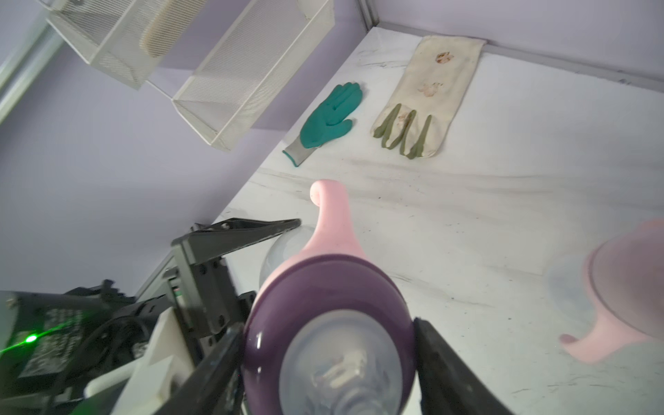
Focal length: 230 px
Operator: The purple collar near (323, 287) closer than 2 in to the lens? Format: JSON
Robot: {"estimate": false}
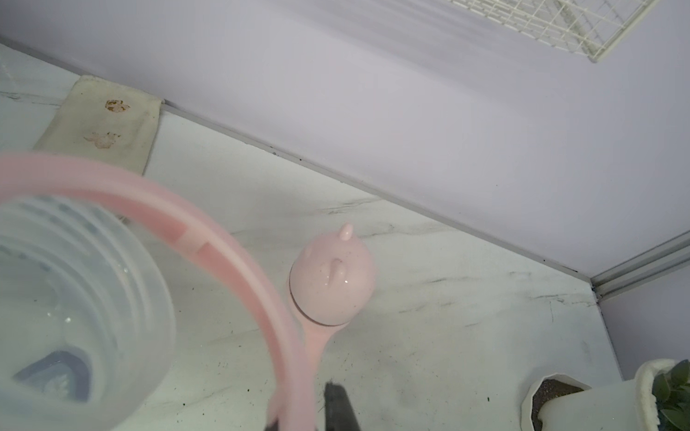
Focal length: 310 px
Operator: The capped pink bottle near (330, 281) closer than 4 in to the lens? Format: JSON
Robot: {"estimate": false}
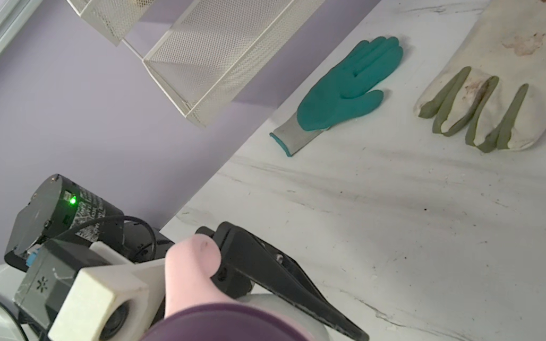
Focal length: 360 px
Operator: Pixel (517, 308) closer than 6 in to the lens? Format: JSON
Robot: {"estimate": false}
